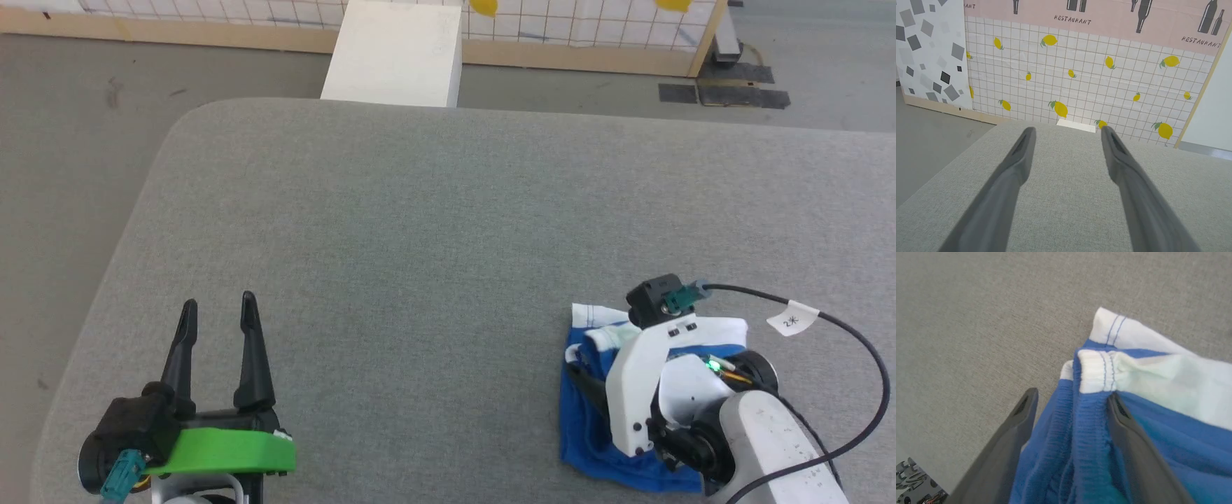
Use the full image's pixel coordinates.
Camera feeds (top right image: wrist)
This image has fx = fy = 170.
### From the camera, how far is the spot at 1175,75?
31.8 in

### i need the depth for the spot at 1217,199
11.7 in

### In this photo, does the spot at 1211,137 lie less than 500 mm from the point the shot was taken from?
No

